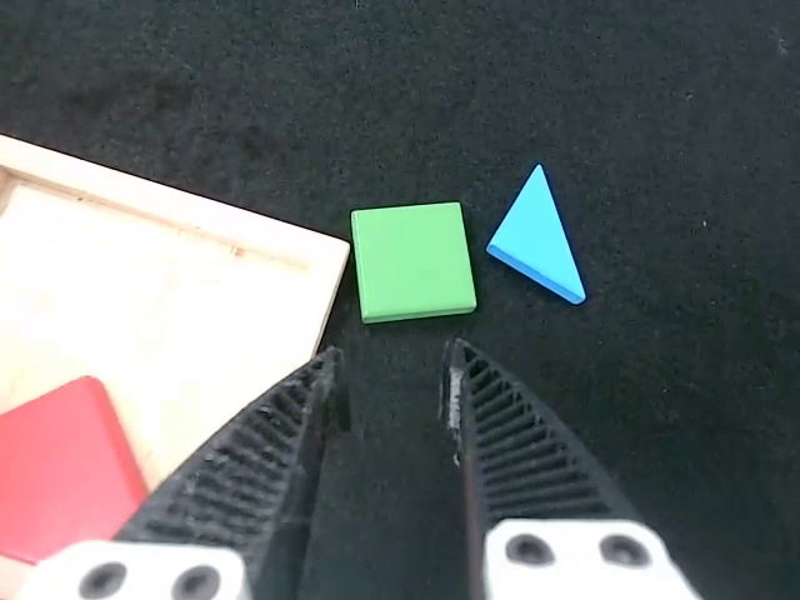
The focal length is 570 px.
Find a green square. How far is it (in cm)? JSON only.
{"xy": [413, 255], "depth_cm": 17.7}
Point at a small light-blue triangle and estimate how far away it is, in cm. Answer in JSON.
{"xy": [529, 240], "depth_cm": 18.1}
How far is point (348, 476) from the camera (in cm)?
16.5
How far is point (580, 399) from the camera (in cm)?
17.5
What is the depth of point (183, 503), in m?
0.084
